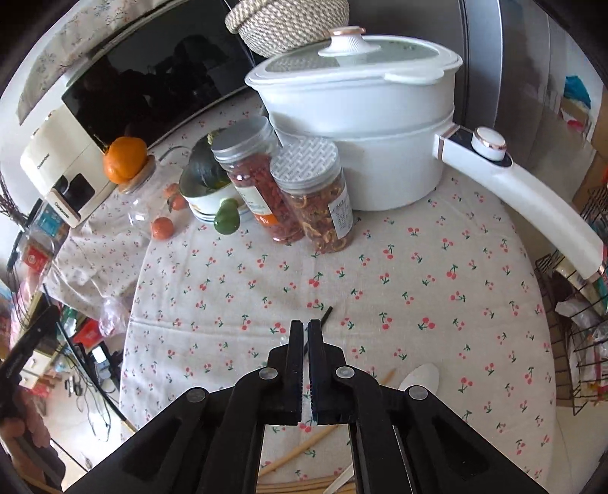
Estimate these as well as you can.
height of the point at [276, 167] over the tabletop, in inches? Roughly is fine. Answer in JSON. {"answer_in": 4}
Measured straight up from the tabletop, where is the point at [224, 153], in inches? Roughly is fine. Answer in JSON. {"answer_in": 5}
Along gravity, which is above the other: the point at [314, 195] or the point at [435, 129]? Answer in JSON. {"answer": "point at [435, 129]"}
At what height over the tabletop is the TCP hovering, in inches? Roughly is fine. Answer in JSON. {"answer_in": 4}
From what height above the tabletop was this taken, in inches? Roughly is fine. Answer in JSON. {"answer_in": 9}
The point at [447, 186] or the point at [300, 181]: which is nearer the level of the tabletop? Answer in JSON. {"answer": "point at [447, 186]"}
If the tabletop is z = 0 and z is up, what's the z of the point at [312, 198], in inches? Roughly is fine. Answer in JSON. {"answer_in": 3}
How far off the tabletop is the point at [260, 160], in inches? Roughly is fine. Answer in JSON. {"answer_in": 5}
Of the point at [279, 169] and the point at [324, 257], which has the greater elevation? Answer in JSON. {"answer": "point at [279, 169]"}
